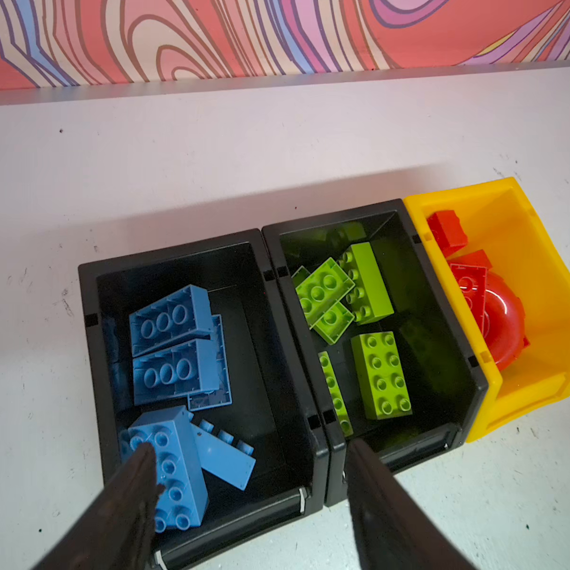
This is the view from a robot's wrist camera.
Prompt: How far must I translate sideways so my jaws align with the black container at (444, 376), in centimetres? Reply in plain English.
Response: Probably 15 cm to the right.

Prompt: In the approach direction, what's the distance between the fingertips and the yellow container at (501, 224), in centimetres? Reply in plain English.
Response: Roughly 22 cm ahead of the tips.

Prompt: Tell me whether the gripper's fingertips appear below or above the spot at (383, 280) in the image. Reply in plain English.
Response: In the image, the gripper's fingertips are below the spot at (383, 280).

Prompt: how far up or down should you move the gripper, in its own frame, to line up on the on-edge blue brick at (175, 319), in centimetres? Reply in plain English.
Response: Move 4 cm down.

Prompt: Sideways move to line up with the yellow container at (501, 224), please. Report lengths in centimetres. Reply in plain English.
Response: 23 cm to the right.

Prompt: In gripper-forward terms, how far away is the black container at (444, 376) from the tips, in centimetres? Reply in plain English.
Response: The black container at (444, 376): 12 cm.

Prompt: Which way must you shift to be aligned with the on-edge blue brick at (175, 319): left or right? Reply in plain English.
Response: Hmm, left.

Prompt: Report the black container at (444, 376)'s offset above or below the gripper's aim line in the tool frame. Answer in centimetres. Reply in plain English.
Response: It's 8 cm down in the gripper's frame.

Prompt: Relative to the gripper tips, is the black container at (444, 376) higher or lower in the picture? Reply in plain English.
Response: In the picture, the black container at (444, 376) appears higher than the gripper tips.

